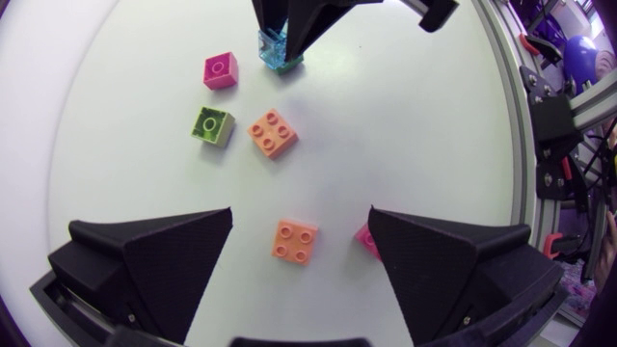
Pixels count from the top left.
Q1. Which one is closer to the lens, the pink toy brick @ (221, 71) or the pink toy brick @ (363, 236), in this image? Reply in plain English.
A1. From the camera's viewpoint, the closer of the pink toy brick @ (221, 71) and the pink toy brick @ (363, 236) is the pink toy brick @ (363, 236).

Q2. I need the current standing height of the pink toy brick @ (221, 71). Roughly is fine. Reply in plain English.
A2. In this pose, the height of the pink toy brick @ (221, 71) is 23 mm.

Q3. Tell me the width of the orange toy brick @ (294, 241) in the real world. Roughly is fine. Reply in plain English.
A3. The true width of the orange toy brick @ (294, 241) is 30 mm.

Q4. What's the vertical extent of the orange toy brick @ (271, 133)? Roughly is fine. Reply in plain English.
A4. In this pose, the height of the orange toy brick @ (271, 133) is 23 mm.

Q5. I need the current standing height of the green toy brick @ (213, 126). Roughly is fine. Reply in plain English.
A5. In this pose, the height of the green toy brick @ (213, 126) is 22 mm.

